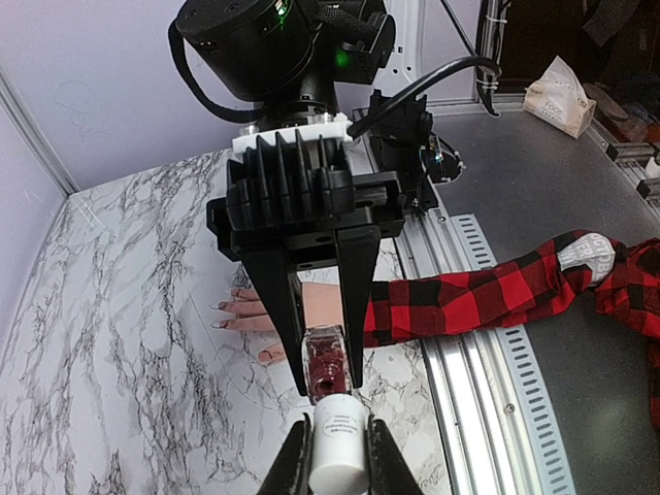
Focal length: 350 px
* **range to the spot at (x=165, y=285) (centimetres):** 47.0
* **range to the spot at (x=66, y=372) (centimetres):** 39.4
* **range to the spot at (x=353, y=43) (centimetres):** 20.2
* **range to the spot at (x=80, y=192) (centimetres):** 66.3
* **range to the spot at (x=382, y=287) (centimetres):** 37.9
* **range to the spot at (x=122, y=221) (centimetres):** 57.3
